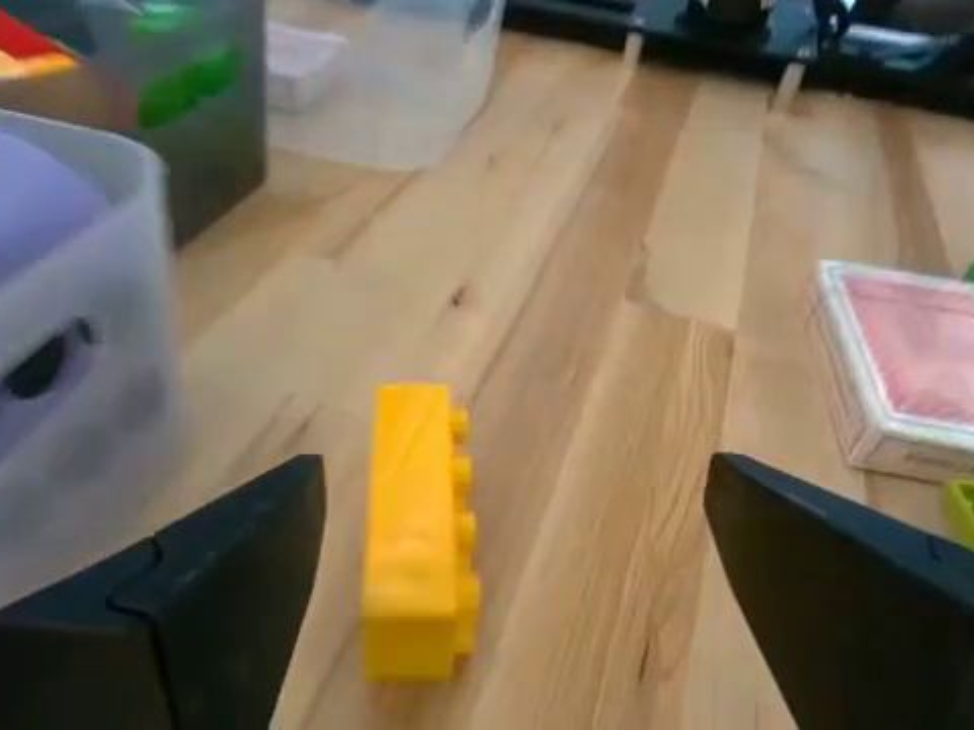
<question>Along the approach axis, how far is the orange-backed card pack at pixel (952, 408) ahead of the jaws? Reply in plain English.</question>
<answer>The fingertips would draw even with the orange-backed card pack at pixel (952, 408) after a forward move of 8.5 centimetres.</answer>
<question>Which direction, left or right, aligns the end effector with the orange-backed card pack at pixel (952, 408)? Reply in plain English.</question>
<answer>The side of the gripper that the orange-backed card pack at pixel (952, 408) is on is the right.</answer>
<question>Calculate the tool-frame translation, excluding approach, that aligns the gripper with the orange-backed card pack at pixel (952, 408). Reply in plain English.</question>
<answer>Aligning the claw with the orange-backed card pack at pixel (952, 408) in the end effector's frame takes 13.6 centimetres right and 2.2 centimetres down.</answer>
